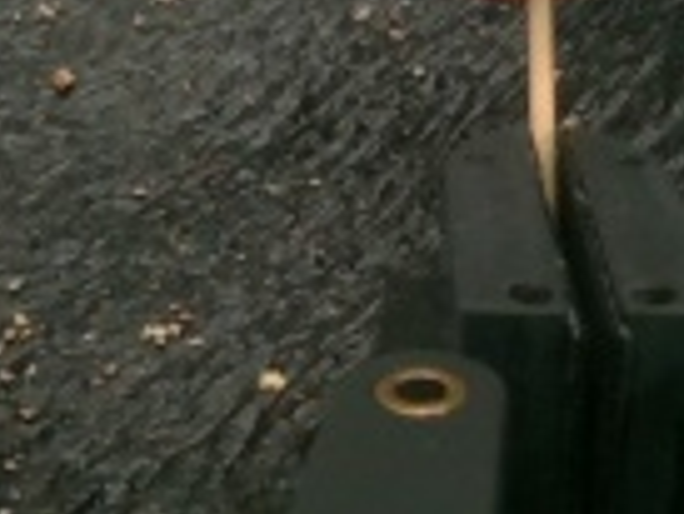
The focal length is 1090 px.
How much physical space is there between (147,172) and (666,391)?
0.156 meters

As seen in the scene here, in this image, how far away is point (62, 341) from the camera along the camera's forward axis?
7.38 inches

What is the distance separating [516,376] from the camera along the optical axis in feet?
0.261

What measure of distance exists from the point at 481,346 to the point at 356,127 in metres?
0.154

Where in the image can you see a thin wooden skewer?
(536, 72)

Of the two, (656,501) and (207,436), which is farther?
(207,436)

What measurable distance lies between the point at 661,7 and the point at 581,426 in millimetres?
182

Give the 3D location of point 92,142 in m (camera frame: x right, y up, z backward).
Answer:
(-0.050, 0.023, -0.221)

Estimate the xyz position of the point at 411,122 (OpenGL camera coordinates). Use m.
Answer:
(0.015, 0.029, -0.231)

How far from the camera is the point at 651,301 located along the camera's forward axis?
80 millimetres

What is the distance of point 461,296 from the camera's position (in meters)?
0.081

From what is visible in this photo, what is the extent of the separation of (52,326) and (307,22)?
99mm

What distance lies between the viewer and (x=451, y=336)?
0.269 ft

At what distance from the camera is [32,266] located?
0.198m

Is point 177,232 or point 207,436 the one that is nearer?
point 207,436

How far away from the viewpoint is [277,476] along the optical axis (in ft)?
0.554

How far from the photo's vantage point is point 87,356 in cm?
18.6
